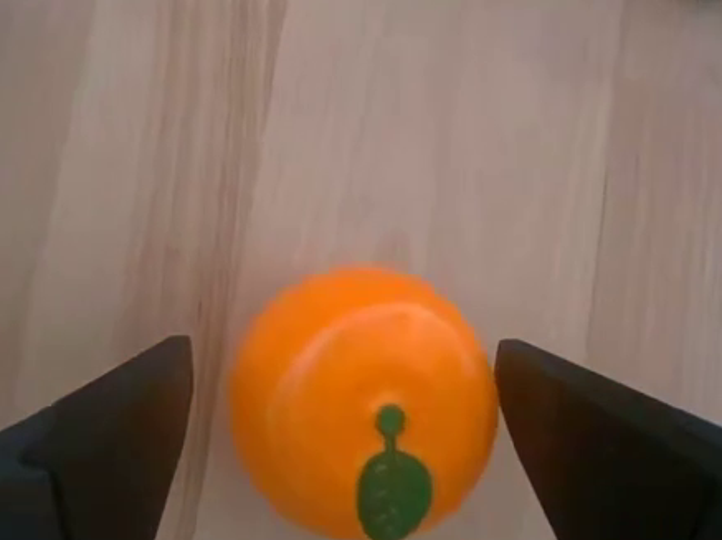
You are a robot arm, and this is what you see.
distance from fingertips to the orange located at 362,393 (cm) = 2.3
